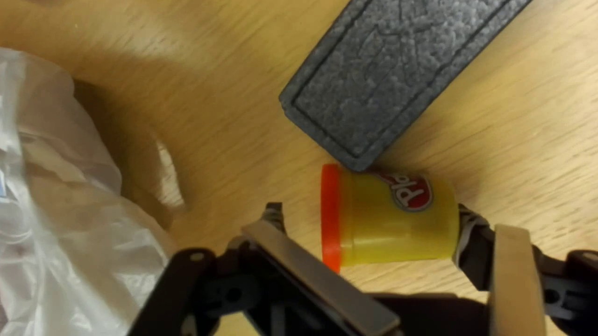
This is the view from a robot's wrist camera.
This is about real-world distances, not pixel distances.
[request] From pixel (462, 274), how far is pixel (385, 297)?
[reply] roughly 116 mm
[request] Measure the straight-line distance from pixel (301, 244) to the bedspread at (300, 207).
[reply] I can't spot any bedspread.
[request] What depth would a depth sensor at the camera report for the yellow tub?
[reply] I'd say 138 mm.
